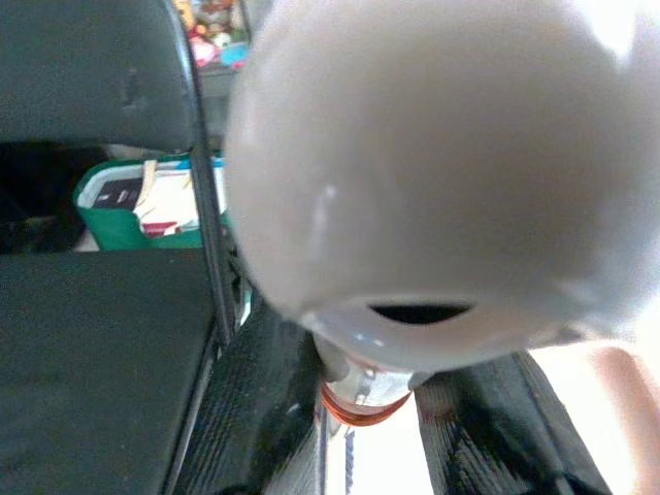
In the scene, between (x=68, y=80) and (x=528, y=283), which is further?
(x=68, y=80)

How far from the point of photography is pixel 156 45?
1.117 ft

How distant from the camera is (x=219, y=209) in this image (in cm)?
40.6

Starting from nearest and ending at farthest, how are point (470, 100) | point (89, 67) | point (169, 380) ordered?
point (470, 100) → point (89, 67) → point (169, 380)

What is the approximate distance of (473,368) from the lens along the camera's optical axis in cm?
6.6

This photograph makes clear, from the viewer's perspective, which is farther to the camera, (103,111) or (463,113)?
(103,111)

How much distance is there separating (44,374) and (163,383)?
12.6 centimetres

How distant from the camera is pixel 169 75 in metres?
0.349

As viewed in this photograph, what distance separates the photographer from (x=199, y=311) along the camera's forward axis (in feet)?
1.552

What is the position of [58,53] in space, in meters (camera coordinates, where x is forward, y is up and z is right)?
(0.349, 0.162, -0.229)

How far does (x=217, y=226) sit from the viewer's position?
0.407 metres

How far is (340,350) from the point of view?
2.72 inches

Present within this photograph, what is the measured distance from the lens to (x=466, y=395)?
0.065 m

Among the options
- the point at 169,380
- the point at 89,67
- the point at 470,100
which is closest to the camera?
the point at 470,100

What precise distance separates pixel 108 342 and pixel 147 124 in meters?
0.237

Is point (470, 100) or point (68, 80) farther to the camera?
point (68, 80)

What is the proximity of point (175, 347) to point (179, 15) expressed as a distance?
0.312 meters

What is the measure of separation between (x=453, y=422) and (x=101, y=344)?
0.469 metres

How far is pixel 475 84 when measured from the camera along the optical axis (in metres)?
0.055

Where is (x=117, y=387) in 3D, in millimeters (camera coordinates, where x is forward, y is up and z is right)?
(411, -137, -212)

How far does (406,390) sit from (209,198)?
350 millimetres

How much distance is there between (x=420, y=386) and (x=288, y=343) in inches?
1.07

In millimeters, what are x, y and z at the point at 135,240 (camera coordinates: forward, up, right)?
(870, 15, -409)
